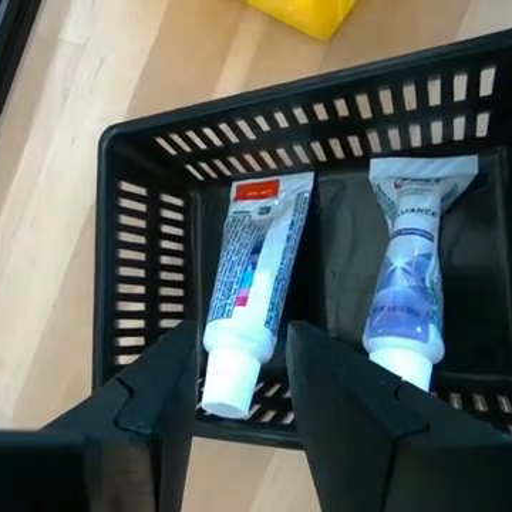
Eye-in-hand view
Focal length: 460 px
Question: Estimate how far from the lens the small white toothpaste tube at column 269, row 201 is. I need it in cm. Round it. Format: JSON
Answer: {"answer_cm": 19}

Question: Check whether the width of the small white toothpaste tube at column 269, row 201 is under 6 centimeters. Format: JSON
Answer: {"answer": true}

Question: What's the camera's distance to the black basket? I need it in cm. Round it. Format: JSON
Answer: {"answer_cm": 14}

